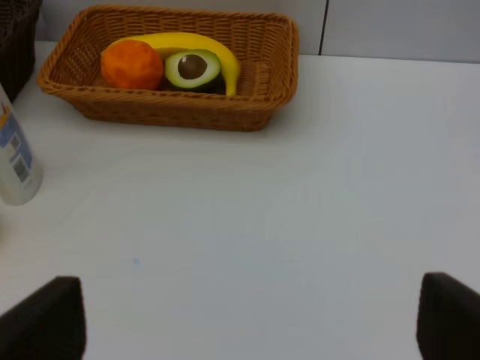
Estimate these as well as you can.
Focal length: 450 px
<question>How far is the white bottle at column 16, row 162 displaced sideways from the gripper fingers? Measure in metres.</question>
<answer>left by 0.224 m</answer>
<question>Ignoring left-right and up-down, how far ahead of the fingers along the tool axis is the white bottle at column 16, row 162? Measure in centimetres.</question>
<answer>32.8 cm</answer>
